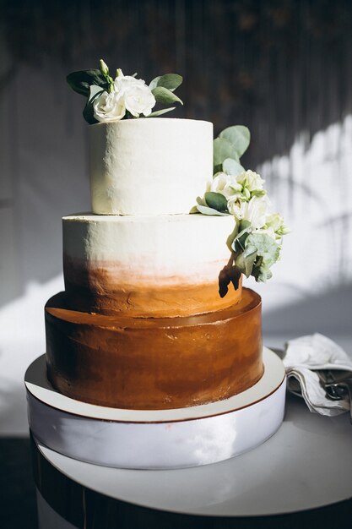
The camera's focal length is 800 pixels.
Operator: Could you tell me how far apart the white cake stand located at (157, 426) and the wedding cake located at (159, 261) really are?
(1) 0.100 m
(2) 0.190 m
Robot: 2
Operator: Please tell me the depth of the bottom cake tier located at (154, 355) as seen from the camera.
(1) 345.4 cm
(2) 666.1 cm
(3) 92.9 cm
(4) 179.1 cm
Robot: 3
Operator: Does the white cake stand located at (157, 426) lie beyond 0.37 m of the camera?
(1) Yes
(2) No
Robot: 1
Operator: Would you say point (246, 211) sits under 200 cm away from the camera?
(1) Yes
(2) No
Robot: 1
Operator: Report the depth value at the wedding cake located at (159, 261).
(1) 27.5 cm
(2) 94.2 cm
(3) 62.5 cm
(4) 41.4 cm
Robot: 2
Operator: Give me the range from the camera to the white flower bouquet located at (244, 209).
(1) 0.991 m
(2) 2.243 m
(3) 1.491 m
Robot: 1
